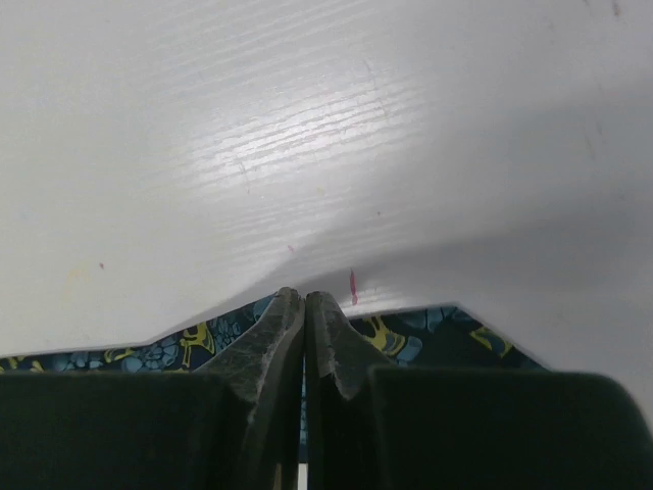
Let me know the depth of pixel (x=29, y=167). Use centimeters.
Maybe 23.5 centimeters.
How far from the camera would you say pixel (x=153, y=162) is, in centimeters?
Looks like 21.5 centimeters.
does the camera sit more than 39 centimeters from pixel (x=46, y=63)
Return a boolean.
False
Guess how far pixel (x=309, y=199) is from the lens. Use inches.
Depth: 7.8 inches.
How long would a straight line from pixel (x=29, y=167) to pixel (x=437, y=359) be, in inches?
Roughly 9.2 inches in a straight line.
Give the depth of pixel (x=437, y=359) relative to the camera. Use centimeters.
I'd say 19.5 centimeters.
